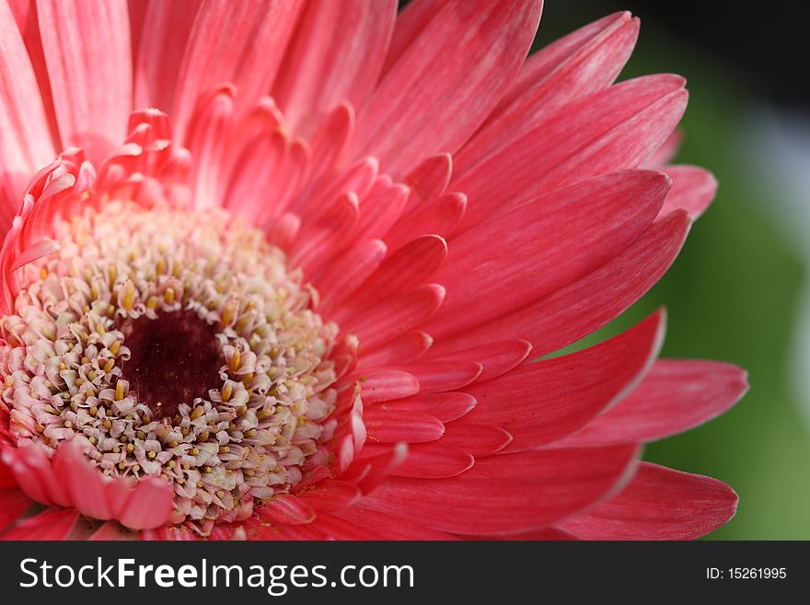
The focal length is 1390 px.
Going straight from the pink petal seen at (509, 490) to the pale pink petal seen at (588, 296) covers 17 millimeters.
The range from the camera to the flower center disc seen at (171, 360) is 118 millimeters.
